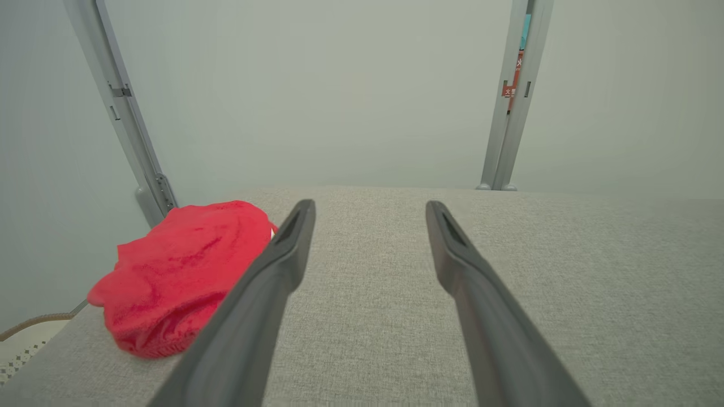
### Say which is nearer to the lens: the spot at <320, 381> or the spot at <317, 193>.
Looking at the spot at <320, 381> and the spot at <317, 193>, the camera sits closer to the spot at <320, 381>.

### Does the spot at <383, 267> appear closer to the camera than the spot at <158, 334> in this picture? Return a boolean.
False

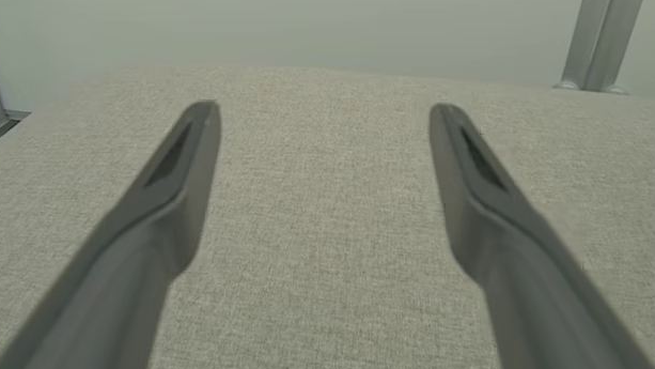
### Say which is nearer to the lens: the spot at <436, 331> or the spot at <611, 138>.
Looking at the spot at <436, 331> and the spot at <611, 138>, the camera sits closer to the spot at <436, 331>.

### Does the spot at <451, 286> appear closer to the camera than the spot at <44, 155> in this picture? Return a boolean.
True

